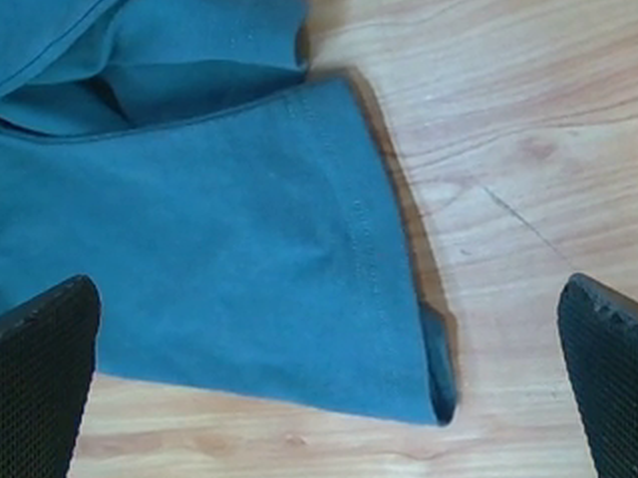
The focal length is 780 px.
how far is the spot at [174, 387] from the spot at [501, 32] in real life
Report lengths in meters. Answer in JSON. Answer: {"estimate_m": 0.231}
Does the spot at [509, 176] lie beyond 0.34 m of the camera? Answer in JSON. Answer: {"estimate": false}
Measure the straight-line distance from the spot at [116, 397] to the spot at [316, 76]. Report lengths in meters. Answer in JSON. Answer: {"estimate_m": 0.212}
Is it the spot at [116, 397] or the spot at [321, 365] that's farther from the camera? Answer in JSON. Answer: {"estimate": "spot at [116, 397]"}
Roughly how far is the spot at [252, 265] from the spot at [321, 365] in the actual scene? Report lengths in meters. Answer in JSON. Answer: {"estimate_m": 0.052}
